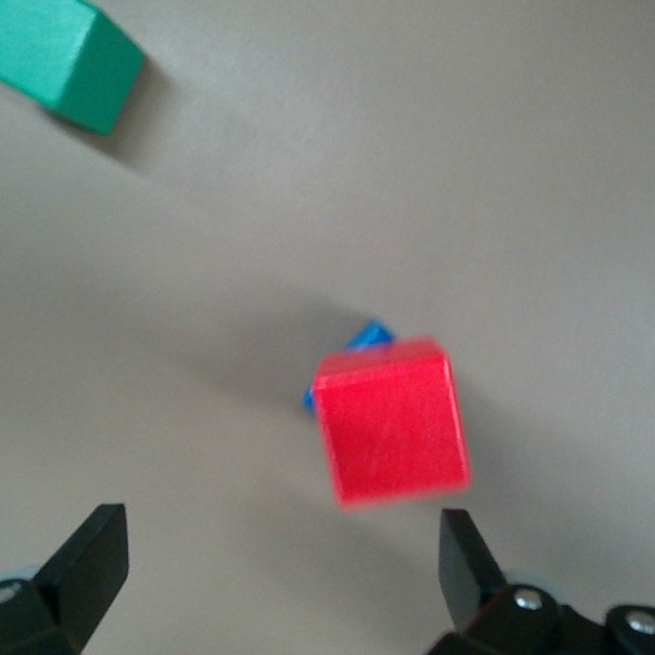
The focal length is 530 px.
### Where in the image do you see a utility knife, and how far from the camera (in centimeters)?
Not found.

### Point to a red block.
391,421

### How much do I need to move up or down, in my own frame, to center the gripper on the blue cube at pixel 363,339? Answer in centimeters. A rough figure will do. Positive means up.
4

